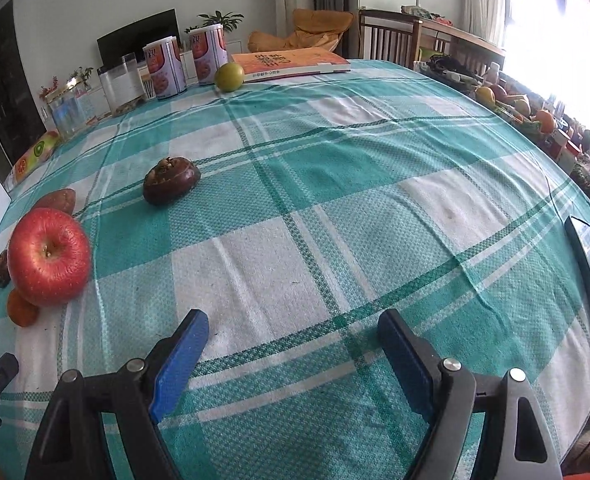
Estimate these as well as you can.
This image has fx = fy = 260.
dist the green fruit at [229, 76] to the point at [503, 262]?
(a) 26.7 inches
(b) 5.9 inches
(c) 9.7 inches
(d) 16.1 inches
d
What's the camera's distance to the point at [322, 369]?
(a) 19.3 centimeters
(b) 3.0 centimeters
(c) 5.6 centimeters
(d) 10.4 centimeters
d
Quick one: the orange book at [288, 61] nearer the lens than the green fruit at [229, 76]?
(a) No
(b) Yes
a
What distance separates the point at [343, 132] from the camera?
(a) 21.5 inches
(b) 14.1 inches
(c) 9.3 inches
c
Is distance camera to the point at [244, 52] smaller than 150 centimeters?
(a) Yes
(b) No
b
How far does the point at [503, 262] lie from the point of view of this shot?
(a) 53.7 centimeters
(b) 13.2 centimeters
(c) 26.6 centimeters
b
